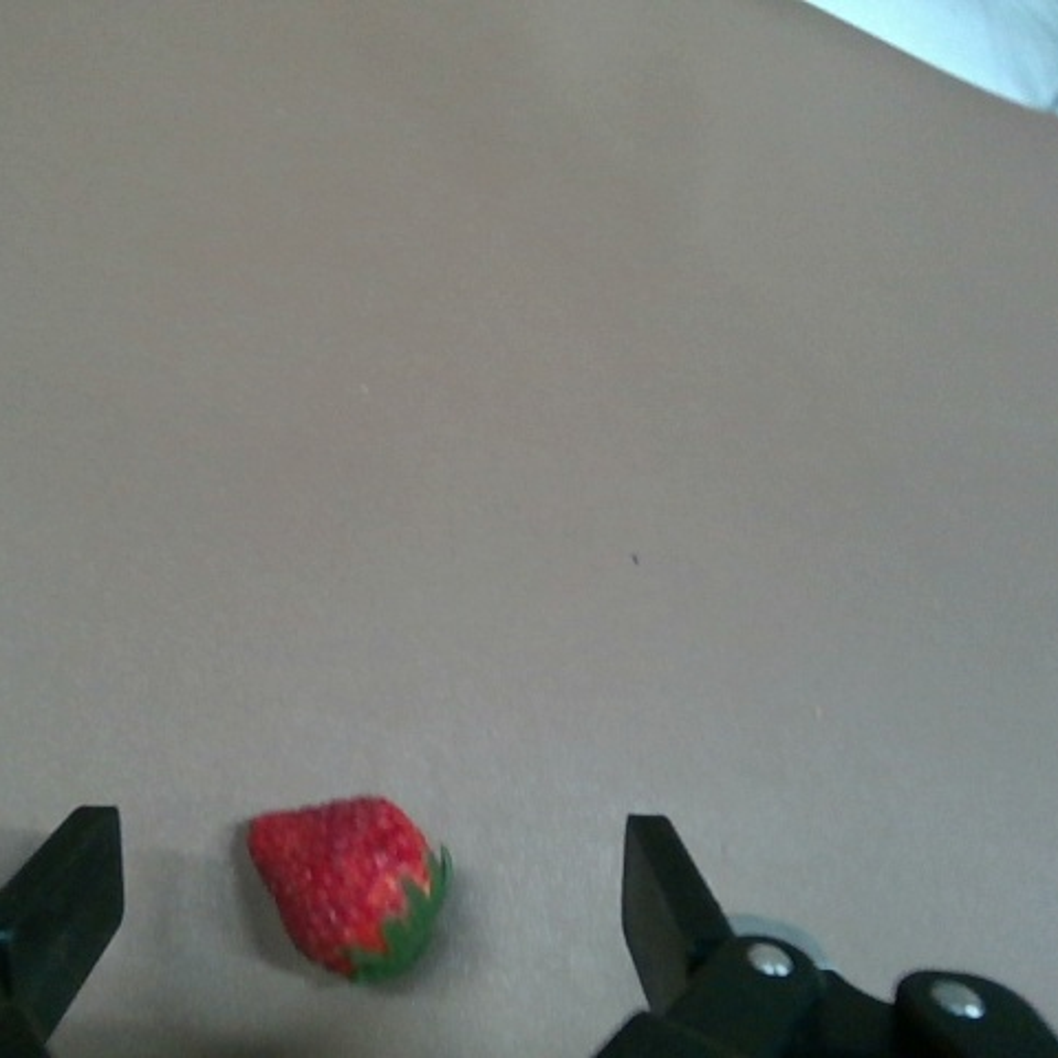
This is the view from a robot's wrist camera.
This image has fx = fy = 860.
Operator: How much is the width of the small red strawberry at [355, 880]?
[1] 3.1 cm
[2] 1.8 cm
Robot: 1
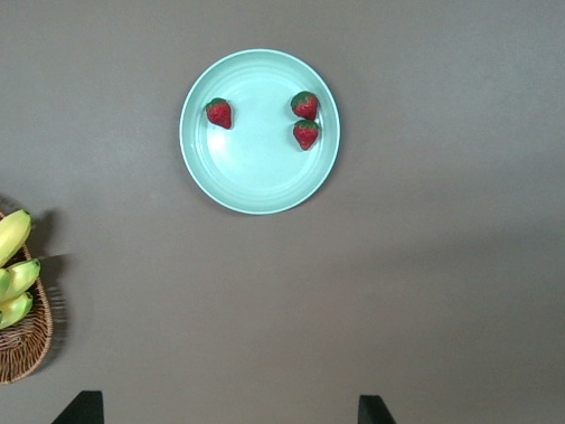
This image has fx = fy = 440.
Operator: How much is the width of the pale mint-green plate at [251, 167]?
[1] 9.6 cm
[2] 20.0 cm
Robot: 2
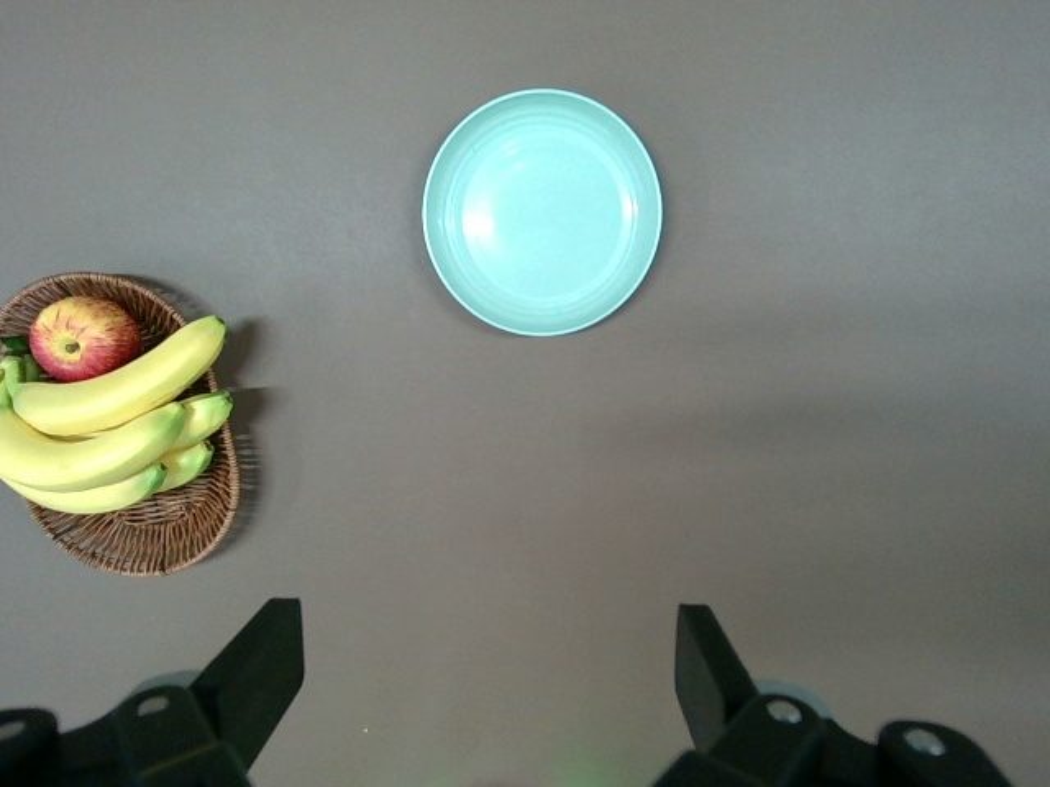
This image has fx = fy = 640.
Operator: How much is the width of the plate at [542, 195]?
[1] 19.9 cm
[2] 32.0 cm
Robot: 1
